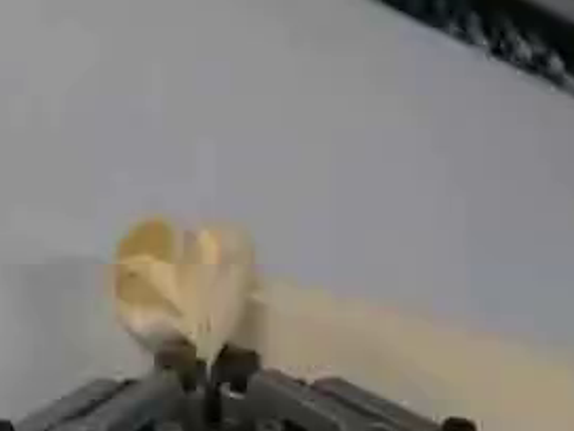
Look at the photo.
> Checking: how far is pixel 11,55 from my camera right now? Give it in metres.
~0.306 m
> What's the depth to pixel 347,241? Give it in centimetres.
~34.1 cm
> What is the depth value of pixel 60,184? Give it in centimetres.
~26.5 cm
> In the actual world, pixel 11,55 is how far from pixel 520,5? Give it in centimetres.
~150.2 cm
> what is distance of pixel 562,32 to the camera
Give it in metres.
~1.645 m
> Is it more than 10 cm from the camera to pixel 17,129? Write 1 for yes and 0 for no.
1
